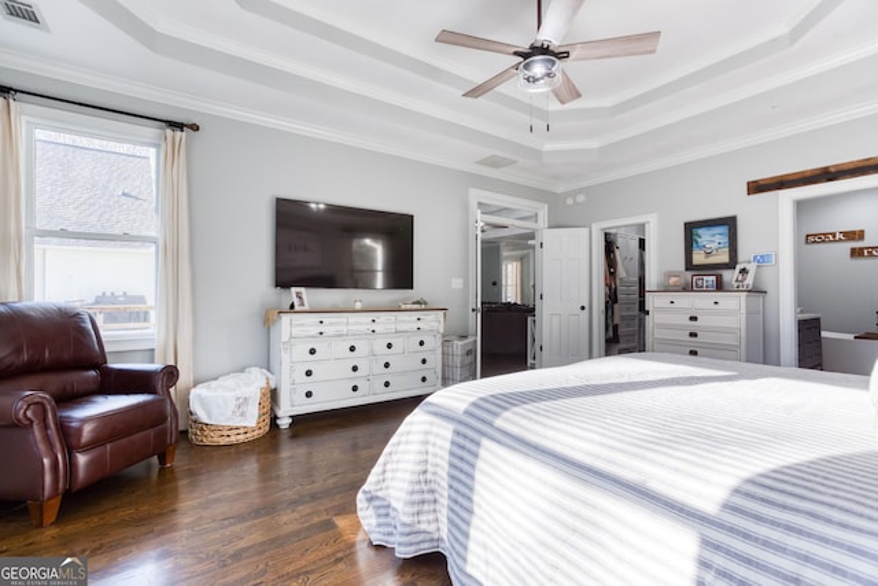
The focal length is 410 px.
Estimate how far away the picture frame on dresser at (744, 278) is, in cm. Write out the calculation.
Opposite edges: (744, 262), (744, 290)
Actual span ~ 27.0 cm
Span in pixels = 290 - 262 = 28 px
Depth = focal length * actual span / span in pixels = 410 * 27.0 / 28 = 395.4 cm
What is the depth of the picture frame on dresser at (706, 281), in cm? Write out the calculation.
Opposite edges: (690, 282), (722, 282)
Actual span ~ 32.8 cm
Span in pixels = 722 - 690 = 32 px
Depth = focal length * actual span / span in pixels = 410 * 32.8 / 32 = 420.2 cm
